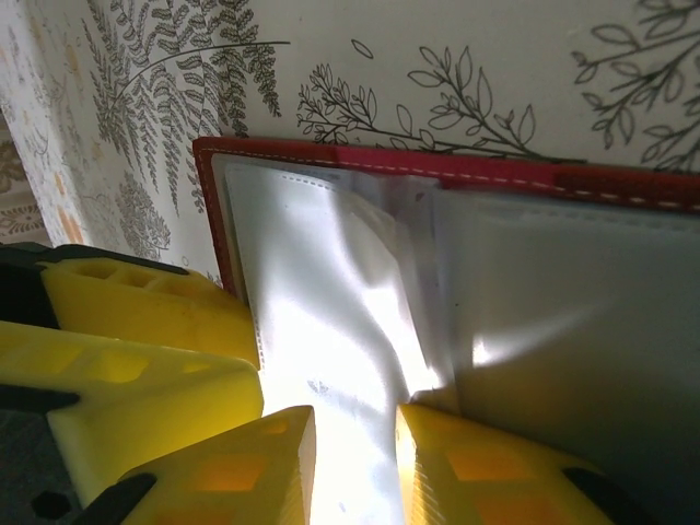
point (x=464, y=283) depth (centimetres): 7.3
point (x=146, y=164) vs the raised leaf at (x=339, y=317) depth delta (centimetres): 7.5
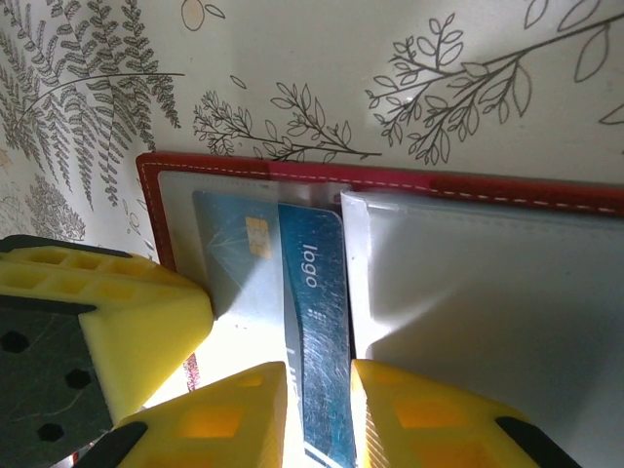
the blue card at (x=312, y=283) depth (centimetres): 9.9
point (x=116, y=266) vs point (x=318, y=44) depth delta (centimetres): 4.7
